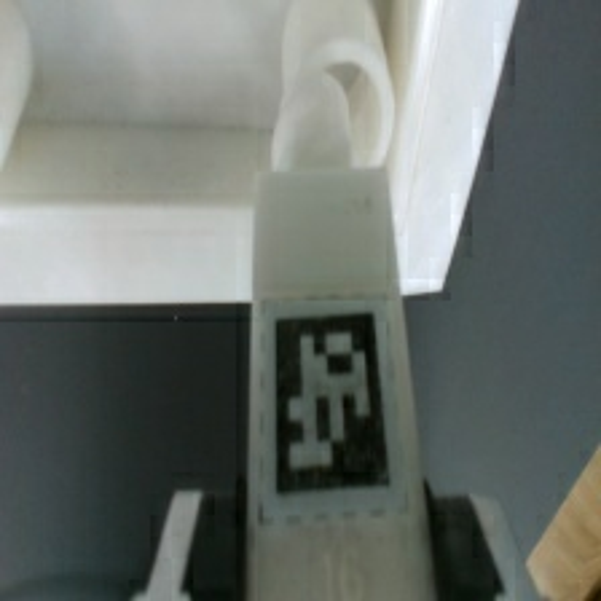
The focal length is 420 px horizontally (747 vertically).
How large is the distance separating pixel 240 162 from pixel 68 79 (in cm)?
6.0

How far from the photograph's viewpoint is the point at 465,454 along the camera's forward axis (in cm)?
27.9

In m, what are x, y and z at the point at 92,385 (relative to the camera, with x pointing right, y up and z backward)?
(-0.111, -0.026, -0.223)

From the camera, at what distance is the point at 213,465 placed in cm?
26.4

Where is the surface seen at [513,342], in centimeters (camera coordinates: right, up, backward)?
(11.3, -1.4, -23.1)

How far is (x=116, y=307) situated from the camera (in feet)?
0.654

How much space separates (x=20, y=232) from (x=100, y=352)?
0.255ft

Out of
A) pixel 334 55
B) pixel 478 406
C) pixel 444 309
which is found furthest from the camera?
pixel 478 406

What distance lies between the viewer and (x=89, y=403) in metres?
0.229

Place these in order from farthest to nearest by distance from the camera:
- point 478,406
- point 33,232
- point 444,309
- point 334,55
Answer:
point 478,406
point 444,309
point 33,232
point 334,55

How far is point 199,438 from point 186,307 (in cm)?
6.6

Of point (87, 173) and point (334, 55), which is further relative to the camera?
point (87, 173)

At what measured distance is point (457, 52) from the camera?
121 millimetres

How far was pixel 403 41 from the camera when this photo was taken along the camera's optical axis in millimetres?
126

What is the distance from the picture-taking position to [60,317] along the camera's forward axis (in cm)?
20.0

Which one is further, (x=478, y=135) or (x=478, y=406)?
(x=478, y=406)

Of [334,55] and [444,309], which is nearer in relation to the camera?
[334,55]

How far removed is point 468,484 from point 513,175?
6.15 inches

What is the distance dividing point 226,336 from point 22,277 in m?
0.089

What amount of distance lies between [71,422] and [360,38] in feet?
0.664

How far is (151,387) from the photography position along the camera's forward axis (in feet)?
0.744

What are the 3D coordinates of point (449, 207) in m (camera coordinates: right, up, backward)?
(0.050, 0.017, -0.147)

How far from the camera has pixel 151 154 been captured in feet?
0.488
